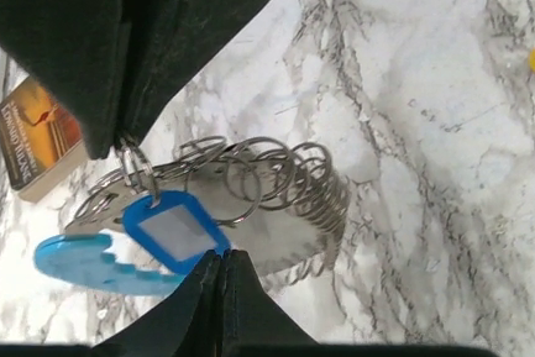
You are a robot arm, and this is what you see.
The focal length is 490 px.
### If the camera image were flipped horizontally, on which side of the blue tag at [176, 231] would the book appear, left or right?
right

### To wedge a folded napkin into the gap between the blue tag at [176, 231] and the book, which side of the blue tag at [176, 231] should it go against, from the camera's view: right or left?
left

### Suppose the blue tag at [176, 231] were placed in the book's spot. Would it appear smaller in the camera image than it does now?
yes

